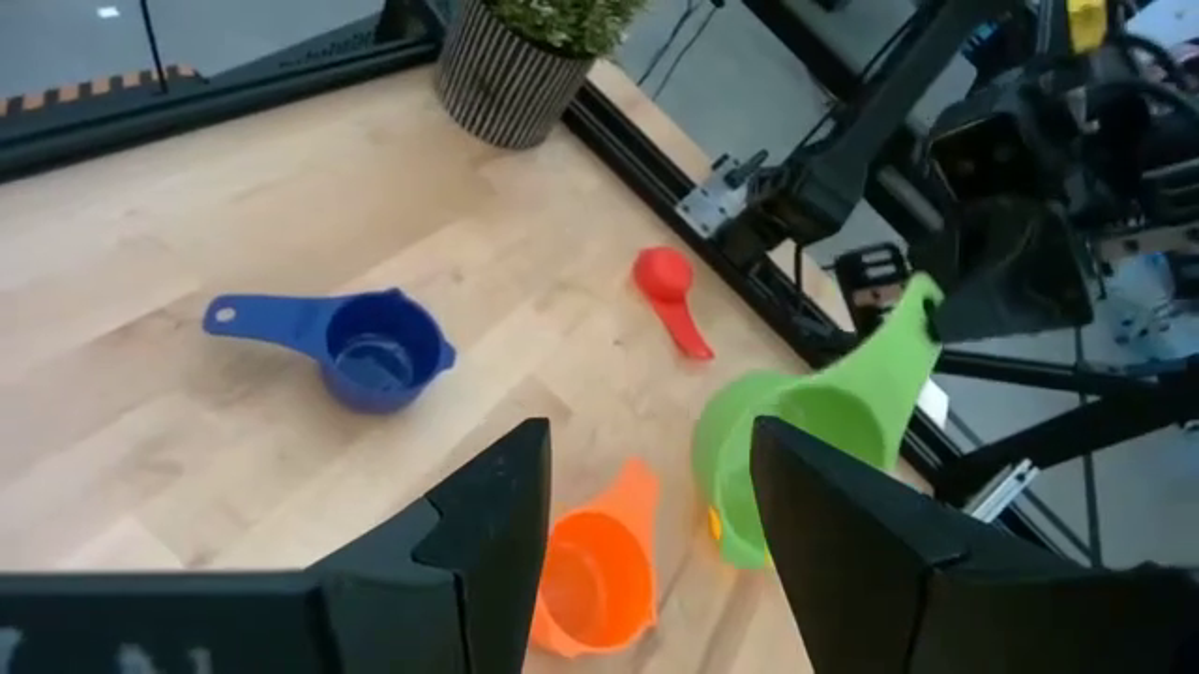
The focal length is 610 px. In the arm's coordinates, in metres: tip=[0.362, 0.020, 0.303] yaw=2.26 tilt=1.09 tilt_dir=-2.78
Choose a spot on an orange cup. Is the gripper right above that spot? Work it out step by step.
Orange cup: at (596, 596)
Spot straight below the gripper: below the picture
Error right in the picture ≈ 0.158 m
Error up in the picture ≈ 0.059 m
Picture right, in the arm's axes = (cos(yaw), sin(yaw)) = (cos(2.26), sin(2.26)) = (-0.636, 0.772)
Picture up, in the arm's axes = (-sin(yaw), cos(yaw)) = (-0.772, -0.636)
Move = error right * picture right + error up * picture up = 0.158 * (-0.636, 0.772) + 0.059 * (-0.772, -0.636) = (-0.146, 0.084) m
New position = tip + move = (0.362, 0.020) + (-0.146, 0.084) = (0.216, 0.104) m
Distance to move = sqrt((-0.146)^2 + 0.084^2) = 0.168 m
Lined up (within 0.02 m)? 0.168 >= 0.02, so no
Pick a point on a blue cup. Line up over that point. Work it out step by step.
Blue cup: at (368, 334)
Spot straight below the gripper: below the picture
Error right in the picture ≈ -0.028 m
Error up in the picture ≈ 0.206 m
Picture right, in the arm's axes = (cos(yaw), sin(yaw)) = (cos(2.26), sin(2.26)) = (-0.636, 0.772)
Picture up, in the arm's axes = (-sin(yaw), cos(yaw)) = (-0.772, -0.636)
Move = error right * picture right + error up * picture up = -0.028 * (-0.636, 0.772) + 0.206 * (-0.772, -0.636) = (-0.141, -0.153) m
New position = tip + move = (0.362, 0.020) + (-0.141, -0.153) = (0.221, -0.133) m
Distance to move = sqrt((-0.141)^2 + (-0.153)^2) = 0.208 m
Lined up before the move (within 0.02 m)? 0.208 >= 0.02, so no
